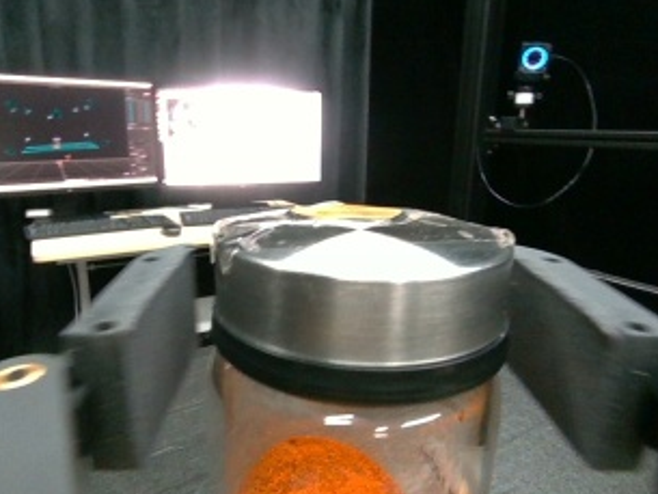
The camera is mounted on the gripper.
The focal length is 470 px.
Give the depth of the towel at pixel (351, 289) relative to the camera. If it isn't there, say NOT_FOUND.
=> NOT_FOUND
